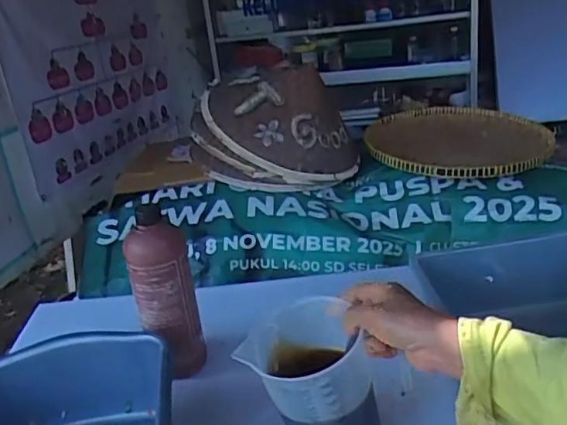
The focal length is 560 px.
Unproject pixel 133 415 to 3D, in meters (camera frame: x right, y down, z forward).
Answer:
(-0.188, 0.254, 0.700)

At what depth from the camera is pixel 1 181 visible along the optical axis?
1308mm

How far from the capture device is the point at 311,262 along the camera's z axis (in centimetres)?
114.7

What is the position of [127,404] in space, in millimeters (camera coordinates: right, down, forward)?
(-195, 240, 699)

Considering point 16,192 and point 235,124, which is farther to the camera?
point 16,192

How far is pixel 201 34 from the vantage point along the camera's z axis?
8.466 ft

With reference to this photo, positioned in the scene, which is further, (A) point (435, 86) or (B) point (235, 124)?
(A) point (435, 86)

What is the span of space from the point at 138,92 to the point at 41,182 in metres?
0.634

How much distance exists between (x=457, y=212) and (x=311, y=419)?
0.780m

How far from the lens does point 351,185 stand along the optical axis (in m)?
1.314

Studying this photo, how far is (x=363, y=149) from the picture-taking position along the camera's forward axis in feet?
4.416

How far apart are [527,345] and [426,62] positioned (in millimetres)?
2004

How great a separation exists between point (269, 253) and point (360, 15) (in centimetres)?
133.7

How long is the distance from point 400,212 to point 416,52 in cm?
123.8

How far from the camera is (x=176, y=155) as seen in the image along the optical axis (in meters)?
1.443

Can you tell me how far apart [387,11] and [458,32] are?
30.0cm

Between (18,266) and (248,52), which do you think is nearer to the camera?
(18,266)

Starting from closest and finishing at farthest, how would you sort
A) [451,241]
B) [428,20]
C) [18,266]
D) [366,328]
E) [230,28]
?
[366,328] → [451,241] → [18,266] → [428,20] → [230,28]

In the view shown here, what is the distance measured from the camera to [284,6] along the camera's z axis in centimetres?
246.8

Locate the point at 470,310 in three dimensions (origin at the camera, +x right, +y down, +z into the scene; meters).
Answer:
(0.266, 0.139, 0.794)

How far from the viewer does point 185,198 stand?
1.269m

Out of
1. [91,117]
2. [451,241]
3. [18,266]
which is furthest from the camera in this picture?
[91,117]

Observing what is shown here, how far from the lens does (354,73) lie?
231.8 cm
